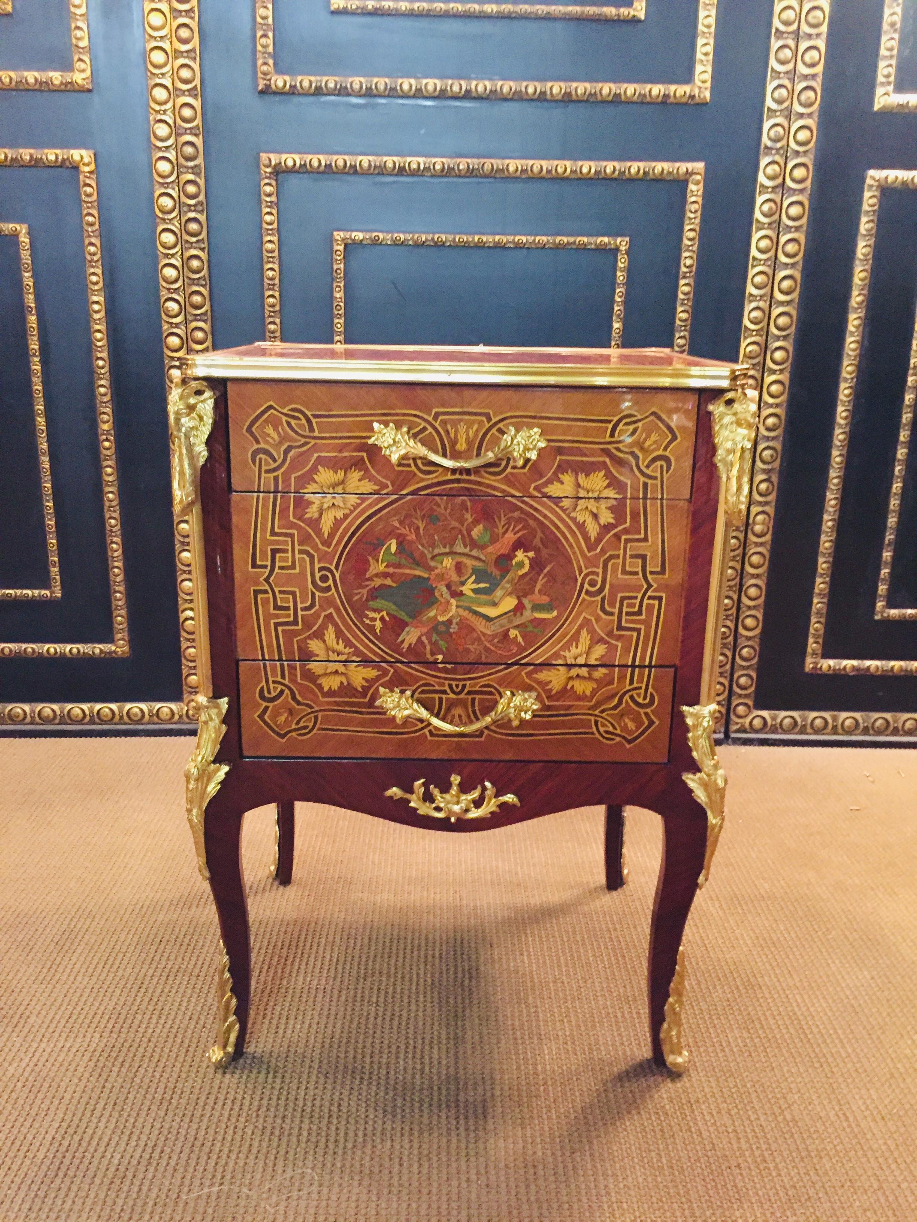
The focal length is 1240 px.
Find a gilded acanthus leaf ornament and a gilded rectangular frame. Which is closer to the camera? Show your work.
Gilded acanthus leaf ornament: at (204, 770), depth ≈ 123.1 cm
Gilded rectangular frame: at (481, 171), depth ≈ 180.4 cm
Depths: 123.1 < 180.4
Closer: gilded acanthus leaf ornament
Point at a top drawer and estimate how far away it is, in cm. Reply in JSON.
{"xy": [460, 440], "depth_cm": 116.0}
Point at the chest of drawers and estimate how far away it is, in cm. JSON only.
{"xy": [459, 604], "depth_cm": 120.2}
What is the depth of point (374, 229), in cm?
183.0
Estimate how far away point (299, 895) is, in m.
1.60
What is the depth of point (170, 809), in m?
1.82
